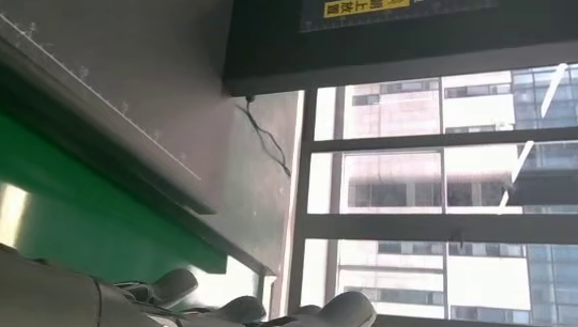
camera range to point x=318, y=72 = 519 mm
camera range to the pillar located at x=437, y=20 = 497 mm
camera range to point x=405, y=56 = 492 mm
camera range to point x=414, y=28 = 501 mm
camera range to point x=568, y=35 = 454 mm
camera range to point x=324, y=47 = 523 mm
